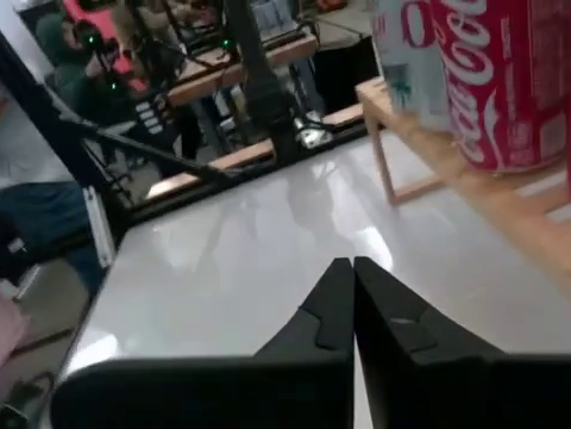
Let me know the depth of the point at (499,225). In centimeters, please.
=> 20.7 centimeters
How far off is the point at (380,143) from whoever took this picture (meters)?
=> 0.483 meters
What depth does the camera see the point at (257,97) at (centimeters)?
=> 68.5 centimeters
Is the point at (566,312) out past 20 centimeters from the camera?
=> yes
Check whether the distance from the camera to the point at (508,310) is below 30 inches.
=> yes
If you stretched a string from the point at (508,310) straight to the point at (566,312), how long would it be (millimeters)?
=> 46 millimeters
